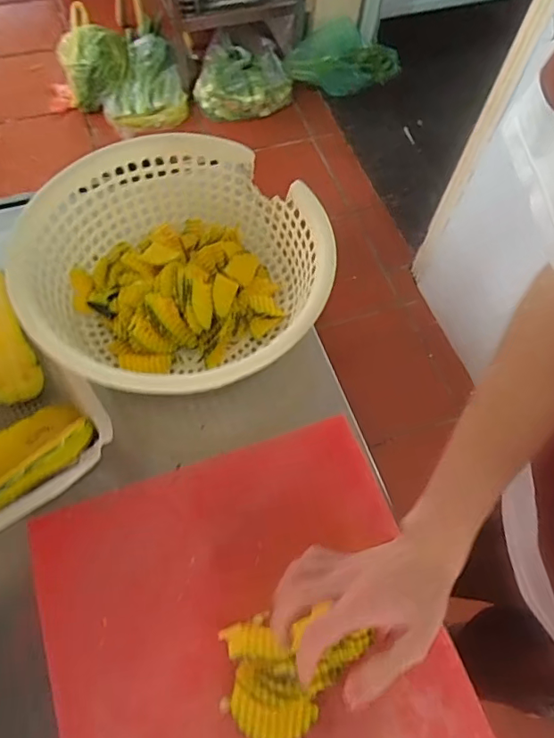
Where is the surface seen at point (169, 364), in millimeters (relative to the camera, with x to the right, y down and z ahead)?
(-131, -5, 613)

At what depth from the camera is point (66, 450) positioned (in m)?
0.48

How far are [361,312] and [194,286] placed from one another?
1185 mm

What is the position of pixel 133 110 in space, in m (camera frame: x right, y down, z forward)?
(-0.636, -1.145, 2.231)

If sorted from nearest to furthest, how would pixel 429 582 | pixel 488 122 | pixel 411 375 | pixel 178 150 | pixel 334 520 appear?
1. pixel 429 582
2. pixel 334 520
3. pixel 178 150
4. pixel 488 122
5. pixel 411 375

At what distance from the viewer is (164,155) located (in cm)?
64.4

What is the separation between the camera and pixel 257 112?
225.2 centimetres

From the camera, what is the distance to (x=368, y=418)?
172.6 cm

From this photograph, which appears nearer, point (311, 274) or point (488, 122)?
point (311, 274)

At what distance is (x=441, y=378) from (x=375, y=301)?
0.36 meters

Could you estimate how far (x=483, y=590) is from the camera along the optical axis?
0.57 meters

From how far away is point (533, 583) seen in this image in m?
0.47

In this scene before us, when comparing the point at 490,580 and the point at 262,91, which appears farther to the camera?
the point at 262,91

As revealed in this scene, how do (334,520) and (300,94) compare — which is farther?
(300,94)

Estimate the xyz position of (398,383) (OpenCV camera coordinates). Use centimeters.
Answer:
(42.4, 5.1, 177.5)

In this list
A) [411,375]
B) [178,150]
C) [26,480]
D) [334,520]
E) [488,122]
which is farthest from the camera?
[411,375]

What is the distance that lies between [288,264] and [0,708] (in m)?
0.58

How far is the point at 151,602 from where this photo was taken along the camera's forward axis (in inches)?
19.10

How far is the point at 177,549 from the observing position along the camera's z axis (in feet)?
1.66

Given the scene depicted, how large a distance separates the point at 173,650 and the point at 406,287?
1.54m

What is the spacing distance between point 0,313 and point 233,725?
1.521 feet

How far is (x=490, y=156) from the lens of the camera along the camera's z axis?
1281mm

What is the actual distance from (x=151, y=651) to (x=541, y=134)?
533 millimetres
